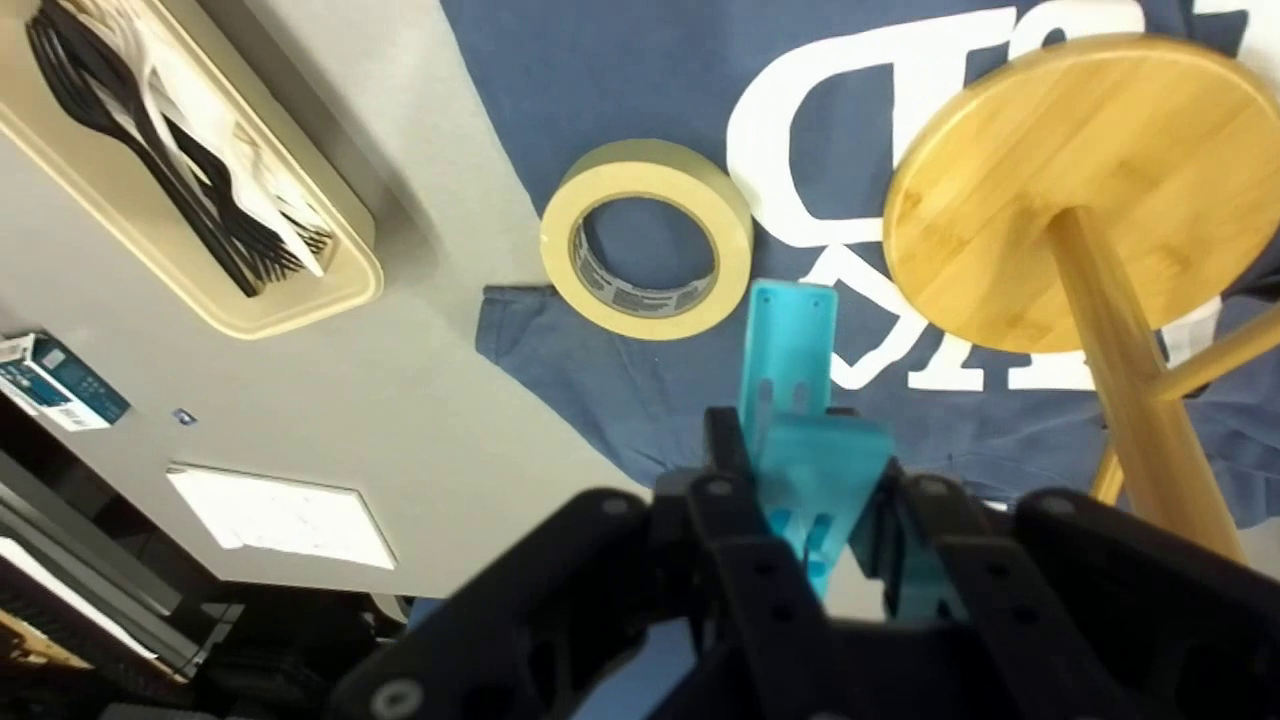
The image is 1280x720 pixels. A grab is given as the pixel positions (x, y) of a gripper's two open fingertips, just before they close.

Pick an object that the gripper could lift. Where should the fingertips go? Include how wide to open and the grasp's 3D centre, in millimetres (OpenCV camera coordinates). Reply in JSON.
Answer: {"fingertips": [[693, 256], [763, 284]], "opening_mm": 42, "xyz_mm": [48, -50, 407]}

